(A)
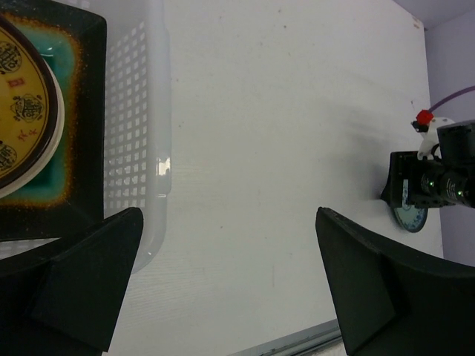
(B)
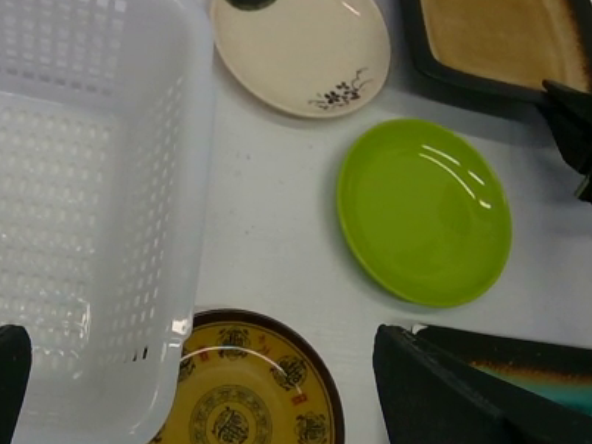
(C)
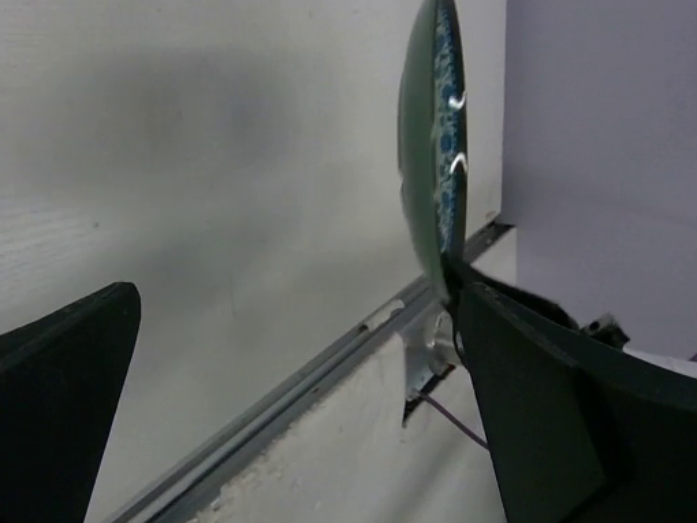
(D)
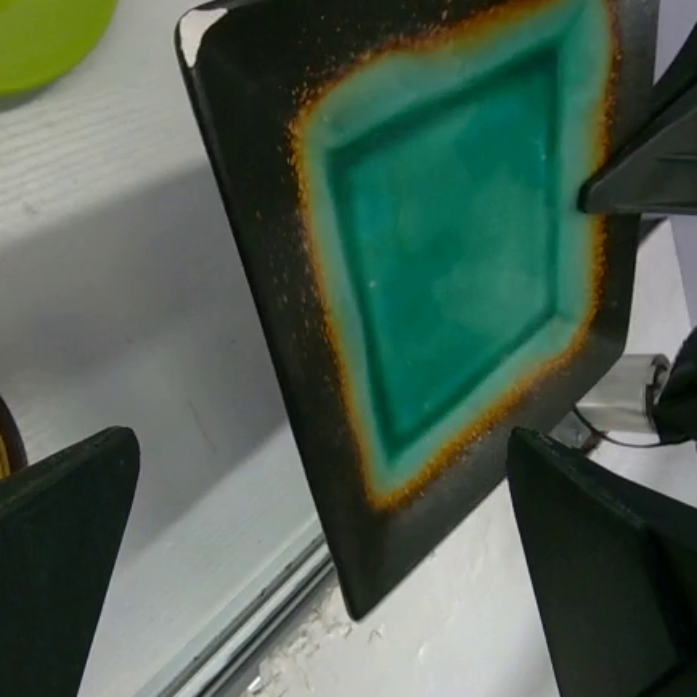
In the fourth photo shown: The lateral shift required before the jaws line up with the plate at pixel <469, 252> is 5cm to the right.
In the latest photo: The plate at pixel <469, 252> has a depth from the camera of 22cm.
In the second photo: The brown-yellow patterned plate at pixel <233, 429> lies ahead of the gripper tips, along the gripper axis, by 7cm.
